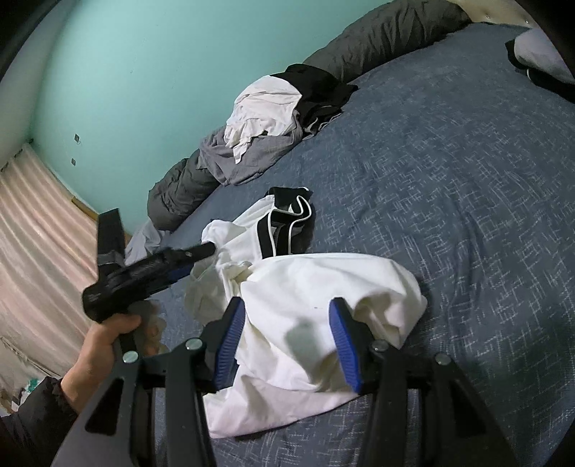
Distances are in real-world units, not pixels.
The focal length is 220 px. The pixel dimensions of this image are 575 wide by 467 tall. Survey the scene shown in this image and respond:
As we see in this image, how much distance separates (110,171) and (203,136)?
3.059 ft

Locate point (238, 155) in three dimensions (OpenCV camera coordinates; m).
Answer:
(-0.160, -0.302, 0.683)

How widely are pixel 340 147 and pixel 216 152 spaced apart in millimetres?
556

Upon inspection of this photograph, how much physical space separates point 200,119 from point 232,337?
1300mm

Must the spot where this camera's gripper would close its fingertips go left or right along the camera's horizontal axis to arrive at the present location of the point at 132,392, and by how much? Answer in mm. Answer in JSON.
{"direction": "left", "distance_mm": 53}

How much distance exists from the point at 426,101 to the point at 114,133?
1.74 meters

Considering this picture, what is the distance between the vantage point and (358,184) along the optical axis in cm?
26.7

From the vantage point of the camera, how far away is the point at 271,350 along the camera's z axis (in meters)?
0.14

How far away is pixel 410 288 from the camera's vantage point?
12.6cm

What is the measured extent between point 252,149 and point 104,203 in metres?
1.81

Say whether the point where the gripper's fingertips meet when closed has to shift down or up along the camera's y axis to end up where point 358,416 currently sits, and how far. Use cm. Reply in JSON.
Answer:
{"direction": "down", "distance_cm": 8.3}

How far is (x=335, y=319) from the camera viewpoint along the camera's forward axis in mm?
107

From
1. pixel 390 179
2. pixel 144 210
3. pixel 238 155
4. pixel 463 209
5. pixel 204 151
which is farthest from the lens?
pixel 144 210

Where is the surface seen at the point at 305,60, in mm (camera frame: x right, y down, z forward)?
(71, -689, 605)

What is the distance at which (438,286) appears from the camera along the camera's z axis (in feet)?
0.43

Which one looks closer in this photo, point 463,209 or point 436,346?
point 436,346

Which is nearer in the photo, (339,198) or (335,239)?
(335,239)

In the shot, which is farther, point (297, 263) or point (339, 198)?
point (339, 198)

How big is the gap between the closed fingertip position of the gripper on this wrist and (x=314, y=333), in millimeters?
26

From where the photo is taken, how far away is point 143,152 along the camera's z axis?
1181 mm

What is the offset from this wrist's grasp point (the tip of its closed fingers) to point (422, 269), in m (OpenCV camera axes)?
(0.107, -0.017, 0.021)

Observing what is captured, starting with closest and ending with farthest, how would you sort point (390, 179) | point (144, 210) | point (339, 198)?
1. point (390, 179)
2. point (339, 198)
3. point (144, 210)

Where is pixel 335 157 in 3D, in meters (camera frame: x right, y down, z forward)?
(0.086, -0.155, 0.359)

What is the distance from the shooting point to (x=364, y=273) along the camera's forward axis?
0.462 ft

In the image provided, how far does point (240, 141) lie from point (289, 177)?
368mm

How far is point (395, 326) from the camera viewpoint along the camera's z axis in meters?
0.12

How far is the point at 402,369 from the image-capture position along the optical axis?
0.199ft
